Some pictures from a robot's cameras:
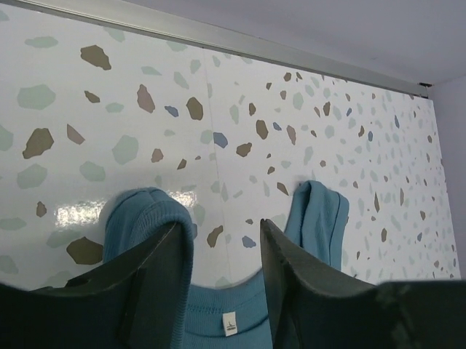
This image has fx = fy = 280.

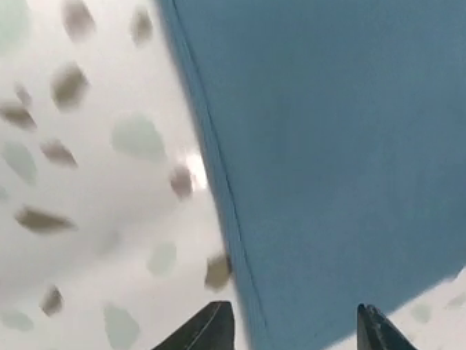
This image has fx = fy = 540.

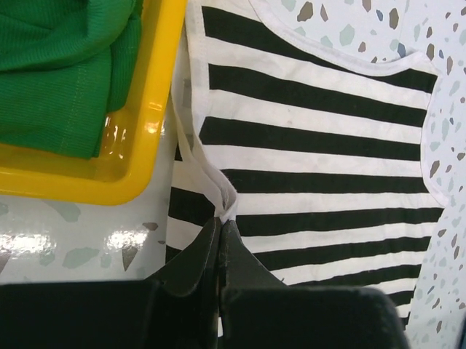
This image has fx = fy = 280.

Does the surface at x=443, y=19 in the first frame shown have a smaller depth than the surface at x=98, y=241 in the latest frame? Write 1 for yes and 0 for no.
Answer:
0
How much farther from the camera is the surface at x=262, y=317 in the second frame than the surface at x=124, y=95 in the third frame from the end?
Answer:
1.6 inches
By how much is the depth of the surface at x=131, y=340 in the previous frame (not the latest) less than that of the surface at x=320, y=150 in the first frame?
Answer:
3.9 inches
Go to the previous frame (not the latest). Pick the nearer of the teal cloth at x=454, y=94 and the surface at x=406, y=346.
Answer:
the surface at x=406, y=346
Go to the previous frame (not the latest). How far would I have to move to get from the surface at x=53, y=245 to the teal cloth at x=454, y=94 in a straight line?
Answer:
about 7.3 inches
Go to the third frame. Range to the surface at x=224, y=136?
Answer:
about 8.8 inches
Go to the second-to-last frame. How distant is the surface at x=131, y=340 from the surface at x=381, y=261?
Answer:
about 4.7 inches
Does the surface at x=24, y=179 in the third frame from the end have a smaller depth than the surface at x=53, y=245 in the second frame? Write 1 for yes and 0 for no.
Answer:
1
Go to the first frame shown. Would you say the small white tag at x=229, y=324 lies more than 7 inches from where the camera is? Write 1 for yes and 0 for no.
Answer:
1
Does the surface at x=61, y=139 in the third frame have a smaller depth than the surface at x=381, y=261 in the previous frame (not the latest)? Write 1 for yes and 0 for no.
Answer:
1
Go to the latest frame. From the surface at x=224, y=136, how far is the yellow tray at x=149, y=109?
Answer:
about 3.6 inches
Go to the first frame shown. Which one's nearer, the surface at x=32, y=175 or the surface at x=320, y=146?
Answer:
the surface at x=32, y=175
